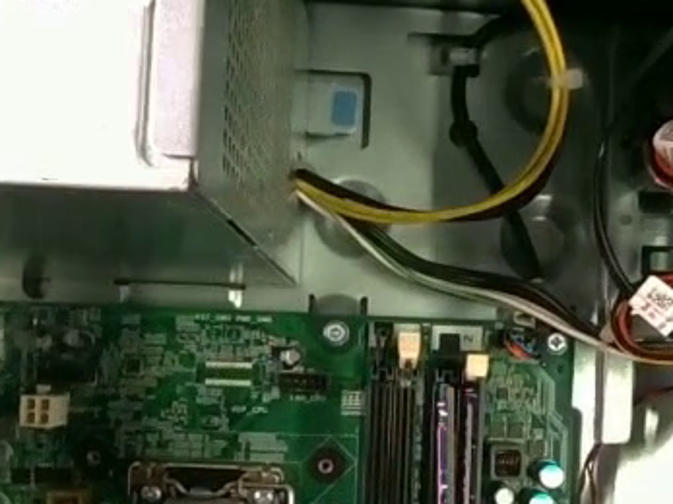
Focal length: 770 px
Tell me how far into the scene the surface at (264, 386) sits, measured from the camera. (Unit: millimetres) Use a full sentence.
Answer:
The surface at (264, 386) lies at roughly 250 mm from the camera.
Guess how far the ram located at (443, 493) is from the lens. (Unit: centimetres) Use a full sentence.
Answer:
Along the camera's viewing axis, the ram located at (443, 493) is 23.5 cm out.
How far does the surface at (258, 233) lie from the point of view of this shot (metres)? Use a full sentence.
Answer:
The depth of the surface at (258, 233) is 0.176 m.
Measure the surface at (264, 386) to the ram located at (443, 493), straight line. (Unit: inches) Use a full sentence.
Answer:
Going straight from the surface at (264, 386) to the ram located at (443, 493) covers 2.6 in.
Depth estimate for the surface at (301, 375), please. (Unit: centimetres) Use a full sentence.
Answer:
In camera coordinates, the surface at (301, 375) has a depth of 25.0 cm.
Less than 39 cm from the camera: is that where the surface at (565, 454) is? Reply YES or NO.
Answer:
YES.
